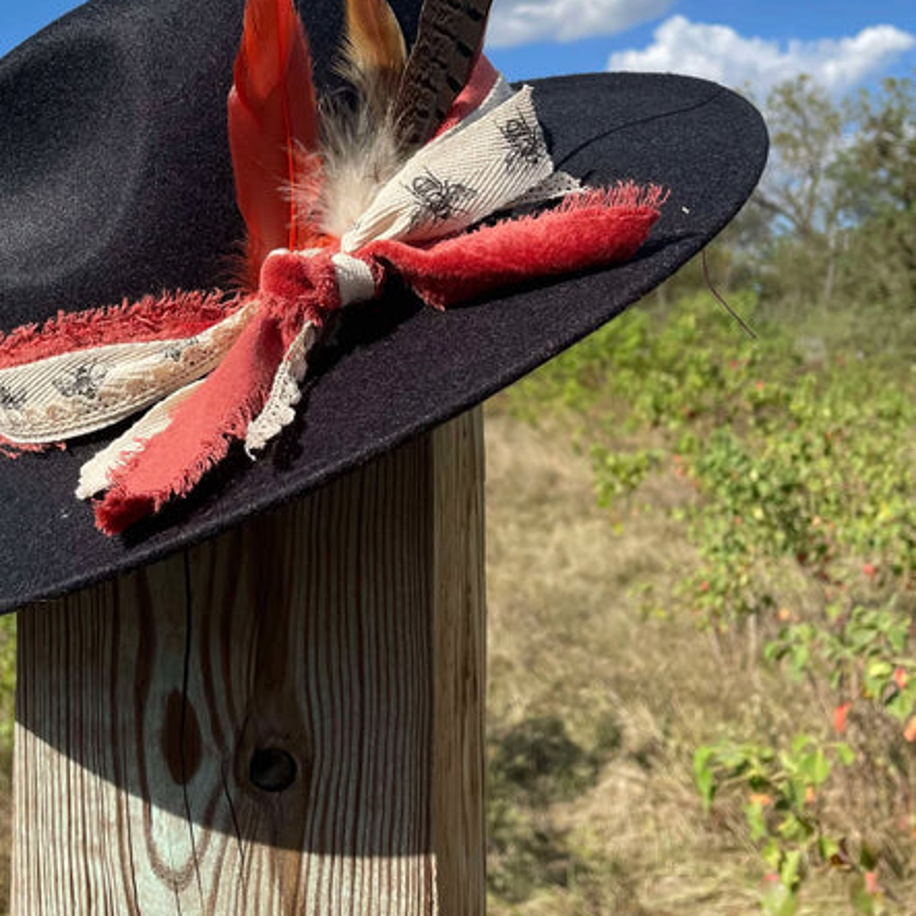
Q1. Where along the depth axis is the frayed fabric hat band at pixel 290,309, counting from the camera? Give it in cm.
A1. 47.1 centimeters

